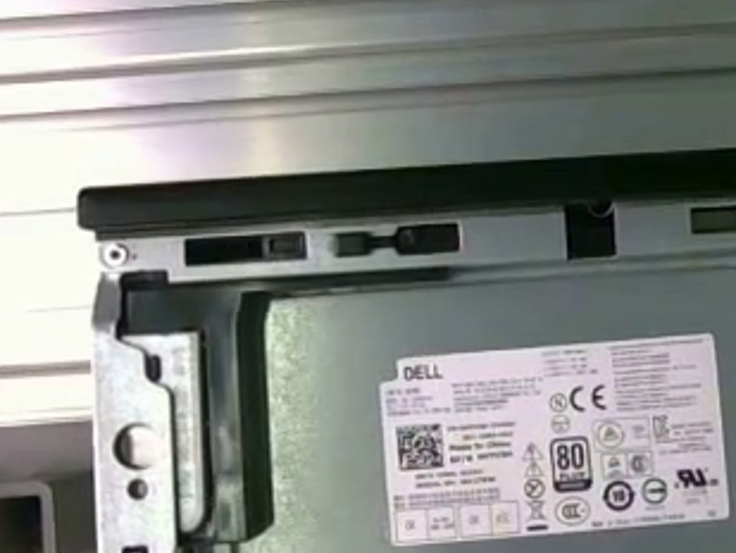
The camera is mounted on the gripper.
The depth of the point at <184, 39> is 40.1 cm.
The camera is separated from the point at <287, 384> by 21.9 cm.
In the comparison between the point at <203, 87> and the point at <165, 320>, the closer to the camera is the point at <165, 320>.
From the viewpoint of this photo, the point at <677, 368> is 20.8 cm away.
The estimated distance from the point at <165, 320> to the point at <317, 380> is 3.6 cm.
